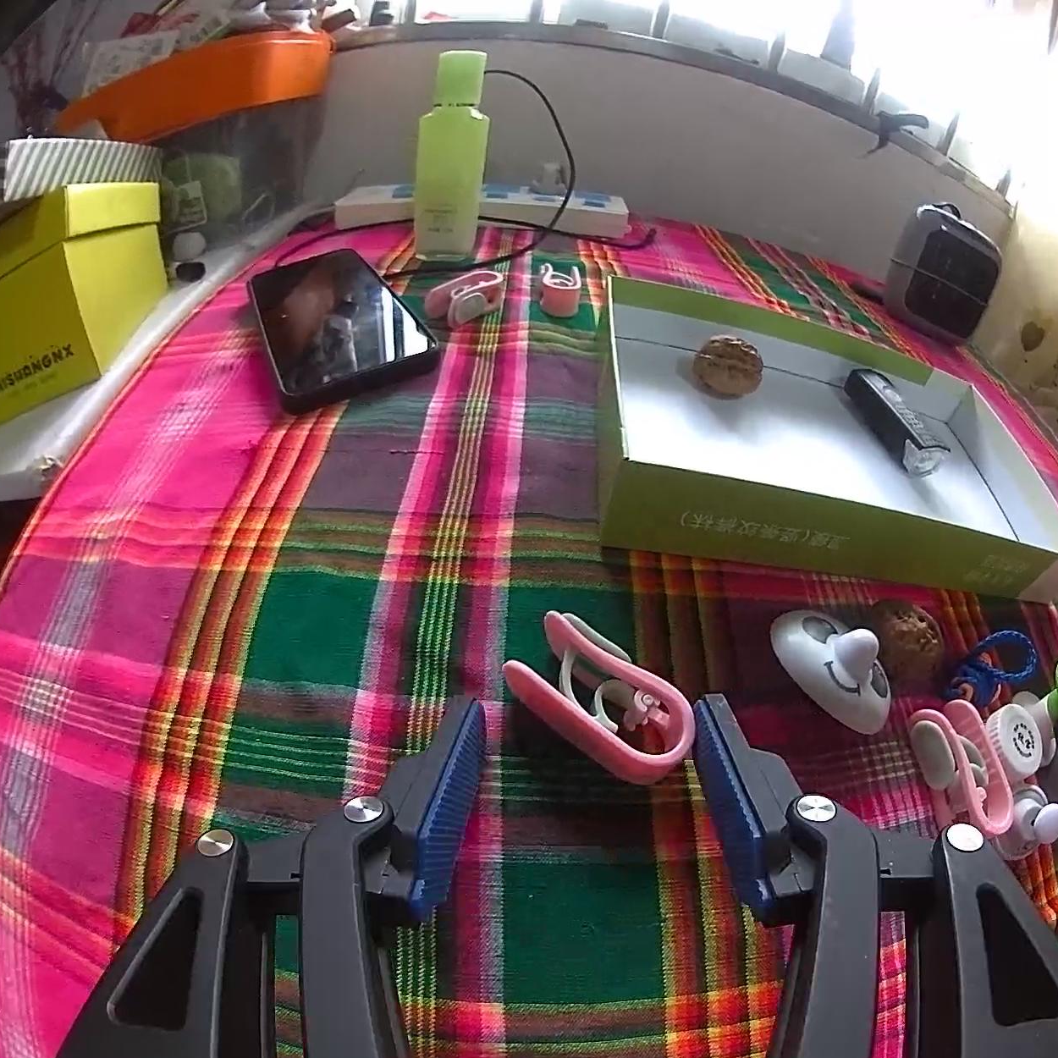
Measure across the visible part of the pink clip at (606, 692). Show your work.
Actual size ~ 2.4 cm
Edges: (571, 742), (629, 662)
Size in the image = sqrt((629 - 571)**2 + (742 - 662)**2) = 99 px
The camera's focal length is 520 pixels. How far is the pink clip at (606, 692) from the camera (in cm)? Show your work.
Depth = focal length * actual size / size in the image = 520 * 2.4 / 99 = 12.6 cm
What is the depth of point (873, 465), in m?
0.221
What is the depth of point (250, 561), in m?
0.141
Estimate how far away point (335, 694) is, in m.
0.123
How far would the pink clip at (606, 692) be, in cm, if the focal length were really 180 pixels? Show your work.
Depth = focal length * actual size / size in the image = 180 * 2.4 / 99 = 4.4 cm
